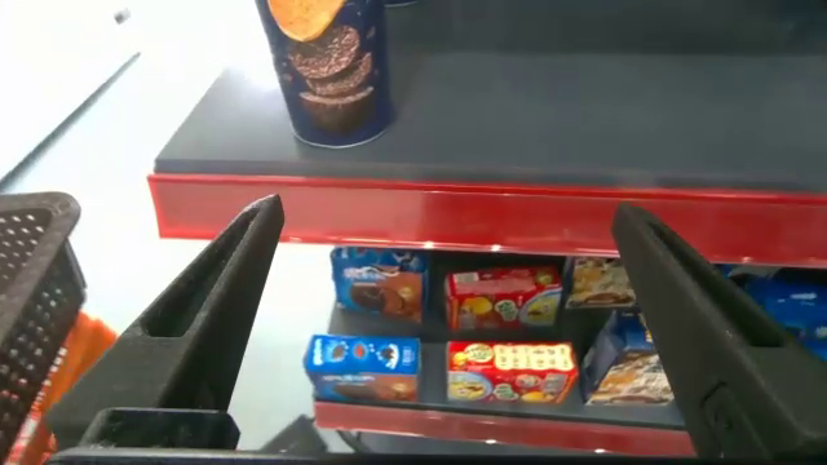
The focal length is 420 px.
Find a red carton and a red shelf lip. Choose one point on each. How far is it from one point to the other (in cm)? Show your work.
Red carton: at (509, 372), depth ~ 48.5 cm
Red shelf lip: at (747, 226), depth ~ 22.5 cm
Offset in the image plane ~ 17.6 cm
Depth offset = 48.5 - 22.5 = 26.0 cm
Total distance = sqrt(offset in the image plane**2 + depth offset**2) = sqrt(17.6**2 + 26.0**2) = 31.4 cm
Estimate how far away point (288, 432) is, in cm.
100.1
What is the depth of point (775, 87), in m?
0.275
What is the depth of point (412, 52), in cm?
31.8
